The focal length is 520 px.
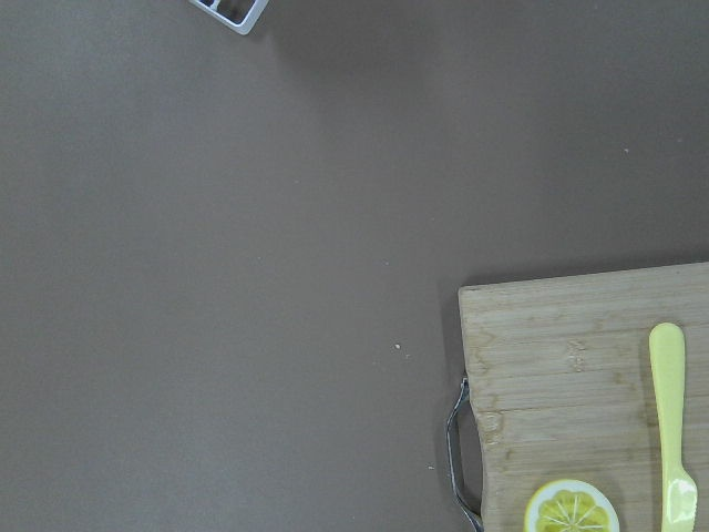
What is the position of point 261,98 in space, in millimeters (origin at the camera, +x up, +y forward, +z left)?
(125, 376, 68)

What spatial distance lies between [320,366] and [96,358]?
171 millimetres

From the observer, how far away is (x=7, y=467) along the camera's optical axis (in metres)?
0.398

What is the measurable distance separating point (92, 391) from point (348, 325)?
0.202 metres

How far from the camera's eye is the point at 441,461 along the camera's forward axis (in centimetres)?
36.9

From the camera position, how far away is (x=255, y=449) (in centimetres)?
38.1

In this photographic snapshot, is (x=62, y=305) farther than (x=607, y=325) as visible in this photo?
Yes

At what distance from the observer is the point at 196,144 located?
38.1cm

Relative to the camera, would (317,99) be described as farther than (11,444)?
No

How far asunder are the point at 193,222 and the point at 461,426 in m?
0.245

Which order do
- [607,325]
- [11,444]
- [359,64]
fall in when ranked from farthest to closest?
[11,444] → [359,64] → [607,325]

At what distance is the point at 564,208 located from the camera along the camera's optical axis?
359 millimetres

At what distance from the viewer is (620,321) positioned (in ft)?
1.123

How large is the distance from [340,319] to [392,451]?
102 mm

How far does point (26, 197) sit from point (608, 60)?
0.437 m

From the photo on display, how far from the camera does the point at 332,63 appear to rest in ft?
1.217

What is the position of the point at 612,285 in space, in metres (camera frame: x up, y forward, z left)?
(-0.011, 0.343, -0.171)

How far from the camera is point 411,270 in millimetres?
369

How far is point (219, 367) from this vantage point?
15.04 inches

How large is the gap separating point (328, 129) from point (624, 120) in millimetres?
205

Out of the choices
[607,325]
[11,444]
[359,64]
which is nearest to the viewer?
[607,325]

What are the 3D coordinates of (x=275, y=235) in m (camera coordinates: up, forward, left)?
(0.025, 0.377, 0.058)
